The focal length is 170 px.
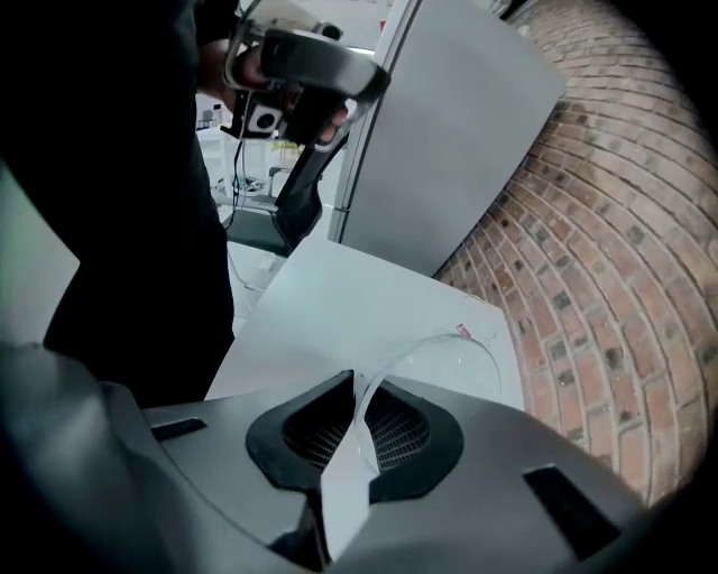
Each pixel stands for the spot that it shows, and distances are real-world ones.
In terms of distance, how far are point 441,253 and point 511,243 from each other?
0.997 feet

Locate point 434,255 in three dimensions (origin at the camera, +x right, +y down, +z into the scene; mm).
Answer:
(345, -151, 733)

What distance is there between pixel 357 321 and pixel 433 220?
0.54 m

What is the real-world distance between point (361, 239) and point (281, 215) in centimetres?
34.6

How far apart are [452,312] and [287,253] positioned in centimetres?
71.8

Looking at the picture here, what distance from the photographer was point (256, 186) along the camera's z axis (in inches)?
64.72

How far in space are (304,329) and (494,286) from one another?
60.3cm

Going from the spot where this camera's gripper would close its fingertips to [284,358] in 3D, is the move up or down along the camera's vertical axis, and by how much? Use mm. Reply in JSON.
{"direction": "down", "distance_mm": 49}

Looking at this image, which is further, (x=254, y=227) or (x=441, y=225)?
(x=254, y=227)

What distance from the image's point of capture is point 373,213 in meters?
0.62

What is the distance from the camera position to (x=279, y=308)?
26.6cm

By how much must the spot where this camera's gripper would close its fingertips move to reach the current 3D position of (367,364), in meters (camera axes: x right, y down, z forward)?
(0.019, 0.066, 0.143)

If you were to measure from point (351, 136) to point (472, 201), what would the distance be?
0.47 metres

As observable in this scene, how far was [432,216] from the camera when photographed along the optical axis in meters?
0.60

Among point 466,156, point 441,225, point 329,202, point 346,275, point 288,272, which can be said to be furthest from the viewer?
point 329,202

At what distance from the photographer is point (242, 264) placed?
3.630 ft

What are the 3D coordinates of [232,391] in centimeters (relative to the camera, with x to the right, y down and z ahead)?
(-16.9, 13.9, 17.5)

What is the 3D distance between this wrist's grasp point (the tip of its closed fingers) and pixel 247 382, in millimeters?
183

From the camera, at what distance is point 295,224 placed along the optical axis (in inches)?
28.55

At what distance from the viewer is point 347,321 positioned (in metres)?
0.29

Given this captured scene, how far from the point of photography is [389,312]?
12.55 inches

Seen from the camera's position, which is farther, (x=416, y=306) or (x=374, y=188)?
(x=374, y=188)

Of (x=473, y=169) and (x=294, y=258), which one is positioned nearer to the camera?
(x=294, y=258)

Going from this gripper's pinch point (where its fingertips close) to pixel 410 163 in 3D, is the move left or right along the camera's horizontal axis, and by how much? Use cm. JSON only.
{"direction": "right", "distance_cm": 16.9}

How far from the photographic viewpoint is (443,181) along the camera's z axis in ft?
1.59

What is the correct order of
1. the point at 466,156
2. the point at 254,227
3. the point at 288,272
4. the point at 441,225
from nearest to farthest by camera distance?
the point at 288,272
the point at 466,156
the point at 441,225
the point at 254,227

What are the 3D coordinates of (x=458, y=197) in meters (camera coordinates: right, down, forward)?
(0.356, -0.325, 0.519)
